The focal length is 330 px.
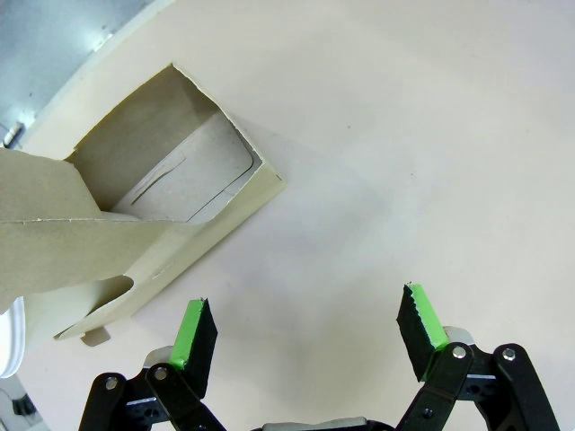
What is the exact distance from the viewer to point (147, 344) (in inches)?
10.02

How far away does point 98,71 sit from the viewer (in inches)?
11.01

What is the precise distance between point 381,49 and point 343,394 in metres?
0.28

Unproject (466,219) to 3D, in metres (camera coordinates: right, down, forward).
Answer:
(0.136, -0.001, 0.222)

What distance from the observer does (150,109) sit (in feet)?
0.63

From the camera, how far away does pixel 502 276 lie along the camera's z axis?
8.43 inches

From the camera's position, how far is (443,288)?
0.22 m

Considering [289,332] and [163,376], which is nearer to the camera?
[163,376]

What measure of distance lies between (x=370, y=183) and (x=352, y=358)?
0.13 m

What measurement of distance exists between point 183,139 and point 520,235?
286 millimetres

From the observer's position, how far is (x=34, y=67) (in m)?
1.29

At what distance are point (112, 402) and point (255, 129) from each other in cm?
21.6

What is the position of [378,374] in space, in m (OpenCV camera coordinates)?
(0.070, 0.119, 0.225)

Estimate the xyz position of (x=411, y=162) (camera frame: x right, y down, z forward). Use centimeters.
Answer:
(9.3, -4.3, 23.0)

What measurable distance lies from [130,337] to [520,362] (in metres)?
0.29

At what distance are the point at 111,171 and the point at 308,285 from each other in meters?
0.17

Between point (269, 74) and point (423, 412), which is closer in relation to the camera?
point (423, 412)

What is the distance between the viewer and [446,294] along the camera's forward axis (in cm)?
22.1

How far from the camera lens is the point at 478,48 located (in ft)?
0.74

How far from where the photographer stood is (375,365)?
0.740 feet

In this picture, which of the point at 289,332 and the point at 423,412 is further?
the point at 289,332
